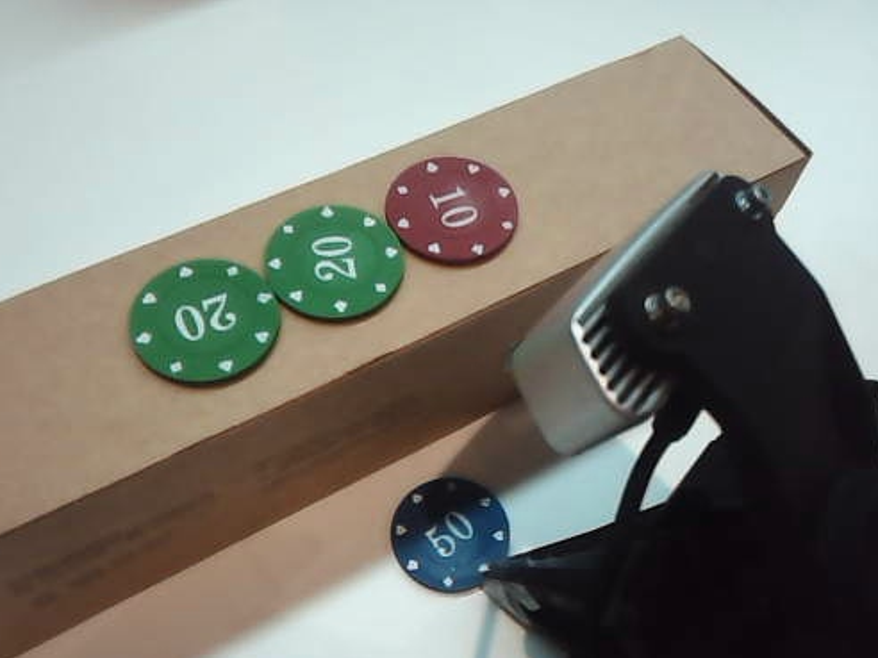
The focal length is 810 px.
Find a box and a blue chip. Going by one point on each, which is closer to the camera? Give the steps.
Box: pixel (70, 389), depth ≈ 20.5 cm
Blue chip: pixel (450, 535), depth ≈ 26.2 cm
Compare the depths: 20.5 < 26.2
Closer to the camera: box
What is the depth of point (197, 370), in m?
0.207
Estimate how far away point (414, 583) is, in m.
0.256
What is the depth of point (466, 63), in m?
0.362
